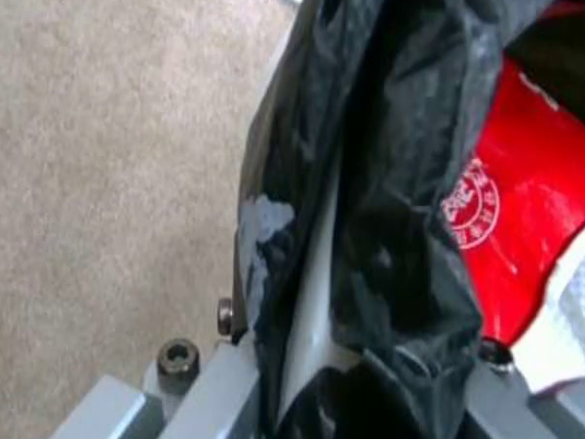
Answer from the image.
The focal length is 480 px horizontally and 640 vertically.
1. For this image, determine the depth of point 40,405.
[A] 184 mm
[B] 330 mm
[B] 330 mm
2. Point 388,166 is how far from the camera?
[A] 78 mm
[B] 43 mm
[A] 78 mm
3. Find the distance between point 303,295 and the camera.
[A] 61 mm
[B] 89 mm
[B] 89 mm
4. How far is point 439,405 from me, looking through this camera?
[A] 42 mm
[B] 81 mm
[B] 81 mm
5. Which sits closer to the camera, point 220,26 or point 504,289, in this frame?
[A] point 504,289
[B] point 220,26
[A] point 504,289
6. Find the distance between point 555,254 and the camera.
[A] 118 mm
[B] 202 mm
[B] 202 mm
